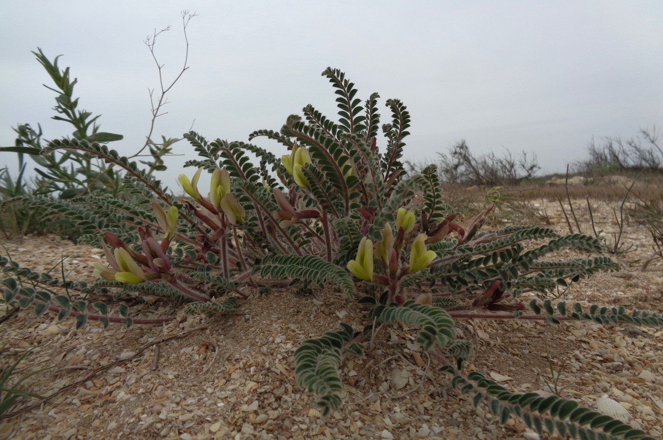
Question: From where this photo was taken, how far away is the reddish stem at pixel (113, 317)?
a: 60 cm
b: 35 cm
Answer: b

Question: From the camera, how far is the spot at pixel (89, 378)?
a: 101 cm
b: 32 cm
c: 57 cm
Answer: b

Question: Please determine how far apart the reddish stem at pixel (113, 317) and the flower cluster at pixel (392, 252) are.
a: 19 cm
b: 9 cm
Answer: a

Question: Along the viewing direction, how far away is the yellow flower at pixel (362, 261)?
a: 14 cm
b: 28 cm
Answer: b

